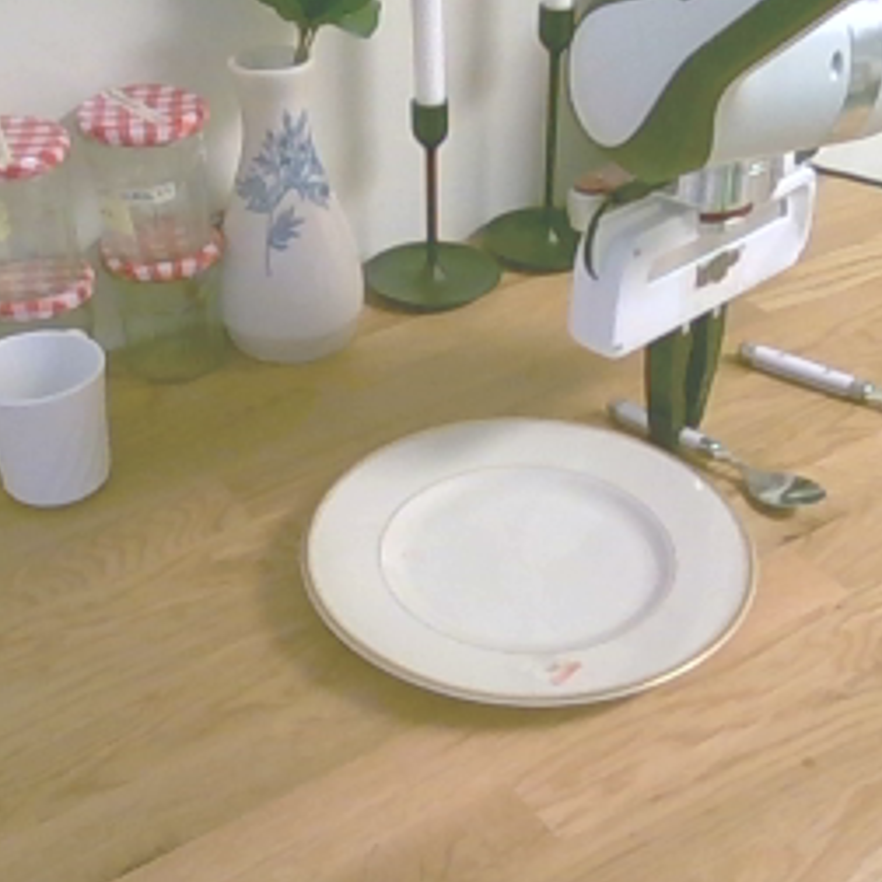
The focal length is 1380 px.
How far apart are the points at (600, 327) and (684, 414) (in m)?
0.130
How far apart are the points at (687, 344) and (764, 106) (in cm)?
23.0
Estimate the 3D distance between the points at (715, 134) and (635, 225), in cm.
12.9
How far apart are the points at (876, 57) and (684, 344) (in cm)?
23.4
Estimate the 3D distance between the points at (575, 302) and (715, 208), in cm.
9.3
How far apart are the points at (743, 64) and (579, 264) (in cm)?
20.2
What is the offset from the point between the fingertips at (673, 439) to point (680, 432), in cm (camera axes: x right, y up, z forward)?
0.1, 0.4, -2.0
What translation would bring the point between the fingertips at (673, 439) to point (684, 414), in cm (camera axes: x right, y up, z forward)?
0.2, 1.4, -2.6
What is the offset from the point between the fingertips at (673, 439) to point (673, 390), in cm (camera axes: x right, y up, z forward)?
-0.8, 2.9, -3.9
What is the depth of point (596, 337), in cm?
78.2
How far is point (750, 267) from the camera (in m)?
0.852
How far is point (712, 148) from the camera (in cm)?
64.4
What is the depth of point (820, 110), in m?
0.652
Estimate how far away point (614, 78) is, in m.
0.633
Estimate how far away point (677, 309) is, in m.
0.812
